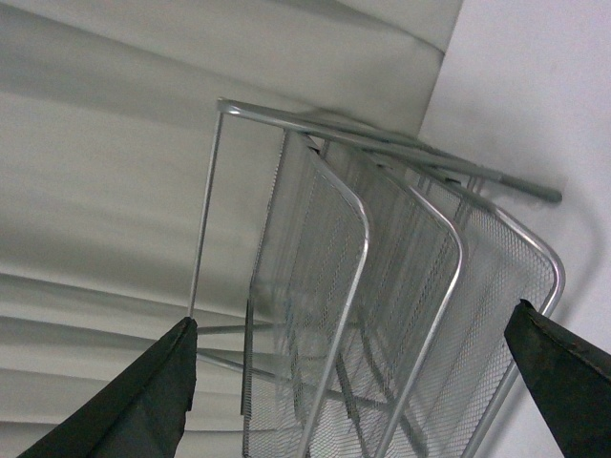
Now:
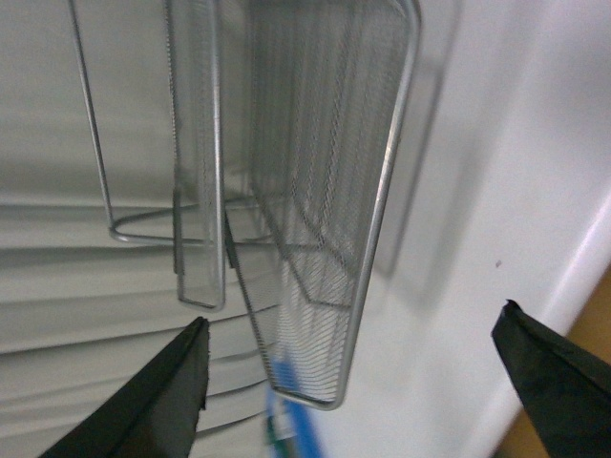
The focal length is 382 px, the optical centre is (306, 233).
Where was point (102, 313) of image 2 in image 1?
hidden
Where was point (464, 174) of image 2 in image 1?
hidden
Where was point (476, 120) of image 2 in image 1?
hidden
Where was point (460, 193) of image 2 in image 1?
hidden
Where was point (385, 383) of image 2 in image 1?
out of view
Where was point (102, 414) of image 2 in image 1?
on the gripper
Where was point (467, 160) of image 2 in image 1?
hidden
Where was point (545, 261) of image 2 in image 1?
out of view
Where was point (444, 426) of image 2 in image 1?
out of view
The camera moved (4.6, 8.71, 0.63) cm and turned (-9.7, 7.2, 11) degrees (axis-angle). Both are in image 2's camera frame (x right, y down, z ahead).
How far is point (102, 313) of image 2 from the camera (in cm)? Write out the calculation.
Same point in image 1: hidden, so can't triangulate
Estimated depth ≈ 63.3 cm
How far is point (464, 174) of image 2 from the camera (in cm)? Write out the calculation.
Same point in image 1: hidden, so can't triangulate
Estimated depth ≈ 27.8 cm
